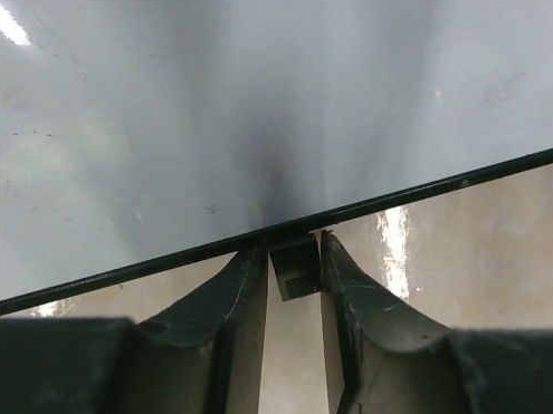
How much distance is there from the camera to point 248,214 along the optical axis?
0.489ft

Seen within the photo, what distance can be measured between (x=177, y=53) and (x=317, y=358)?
118 millimetres

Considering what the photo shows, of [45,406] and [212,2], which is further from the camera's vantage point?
[212,2]

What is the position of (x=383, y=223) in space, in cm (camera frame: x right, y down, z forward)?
(3.8, 0.6, 15.3)

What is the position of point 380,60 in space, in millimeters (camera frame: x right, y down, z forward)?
(34, -48, 141)

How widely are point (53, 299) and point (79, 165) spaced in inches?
1.88

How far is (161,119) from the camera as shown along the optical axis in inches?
5.54

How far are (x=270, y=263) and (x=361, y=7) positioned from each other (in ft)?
0.296

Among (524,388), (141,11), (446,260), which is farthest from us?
(446,260)

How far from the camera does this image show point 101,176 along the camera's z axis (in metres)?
0.143

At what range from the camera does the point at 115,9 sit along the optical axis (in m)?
0.132

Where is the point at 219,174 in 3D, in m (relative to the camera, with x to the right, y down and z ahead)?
(-0.019, -0.011, 0.146)

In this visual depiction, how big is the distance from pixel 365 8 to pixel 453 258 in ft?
0.305

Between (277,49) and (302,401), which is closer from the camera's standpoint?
(277,49)

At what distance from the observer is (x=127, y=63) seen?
0.136 metres

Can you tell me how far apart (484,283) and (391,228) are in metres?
0.043

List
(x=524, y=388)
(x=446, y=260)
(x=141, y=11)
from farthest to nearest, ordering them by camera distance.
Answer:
(x=446, y=260) > (x=141, y=11) > (x=524, y=388)

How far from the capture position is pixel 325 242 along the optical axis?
0.133 m

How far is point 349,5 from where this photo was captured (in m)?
0.137

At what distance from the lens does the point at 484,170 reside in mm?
152

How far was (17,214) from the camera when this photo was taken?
0.474ft

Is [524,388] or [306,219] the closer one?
[524,388]
